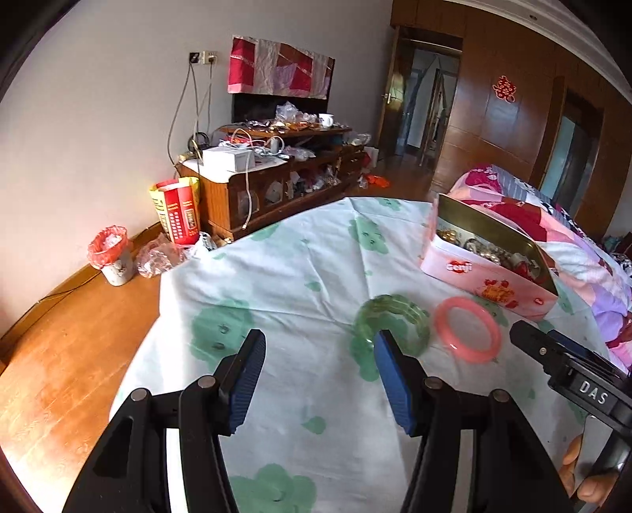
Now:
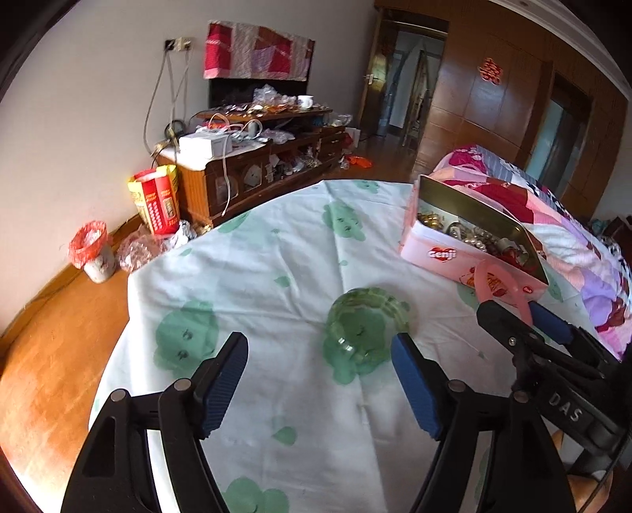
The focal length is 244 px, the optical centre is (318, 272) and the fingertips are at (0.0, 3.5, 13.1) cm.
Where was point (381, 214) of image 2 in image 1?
[402, 230]
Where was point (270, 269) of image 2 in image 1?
[301, 275]
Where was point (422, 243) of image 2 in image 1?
[441, 256]
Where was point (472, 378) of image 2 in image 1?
[487, 381]
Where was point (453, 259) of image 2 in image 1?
[469, 271]
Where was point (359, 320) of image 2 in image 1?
[383, 324]
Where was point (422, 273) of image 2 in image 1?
[441, 284]
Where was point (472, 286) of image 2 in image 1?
[486, 298]
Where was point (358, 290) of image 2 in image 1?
[382, 297]
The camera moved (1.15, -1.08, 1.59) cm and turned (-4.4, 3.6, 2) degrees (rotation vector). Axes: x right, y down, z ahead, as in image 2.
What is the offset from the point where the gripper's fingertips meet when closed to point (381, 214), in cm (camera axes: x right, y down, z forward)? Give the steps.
Match in image 1: (402, 230)
Lens distortion: small
Without the rotation = (402, 230) rotated by (4.4, -3.6, -2) degrees = (385, 209)
Shift in y = 209 - 214 = -5 px, too small to triangulate
Estimated depth ≈ 29.6 cm
Right of the camera ≈ 7.9 cm
Down from the camera ≈ -7.4 cm
Offset = (right, down, depth) - fingertips = (7.9, -7.4, 29.6) - (0.0, 3.5, 13.1) = (7.9, -10.9, 16.5) cm
Between the fingers? no
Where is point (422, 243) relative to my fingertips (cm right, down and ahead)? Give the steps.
Match in image 1: (441, 256)
Lens distortion: small
Without the rotation = (441, 256) rotated by (4.4, -3.6, -2) degrees = (422, 234)
Shift in y = 234 - 243 = -9 px, too small to triangulate
Estimated depth ≈ 22.5 cm
Right of the camera ≈ 10.3 cm
Down from the camera ≈ -2.9 cm
Offset = (right, down, depth) - fingertips = (10.3, -2.9, 22.5) - (0.0, 3.5, 13.1) = (10.3, -6.4, 9.4) cm
Between the fingers? no
